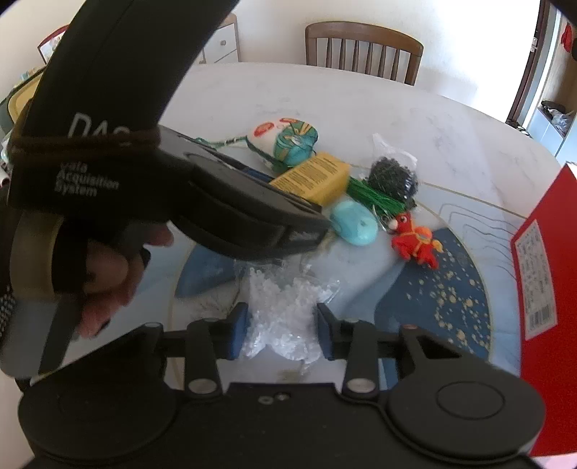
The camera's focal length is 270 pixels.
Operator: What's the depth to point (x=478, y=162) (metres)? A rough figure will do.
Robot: 0.27m
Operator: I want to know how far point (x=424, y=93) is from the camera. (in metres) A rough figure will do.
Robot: 0.38m
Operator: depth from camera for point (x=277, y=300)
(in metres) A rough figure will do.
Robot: 0.14m
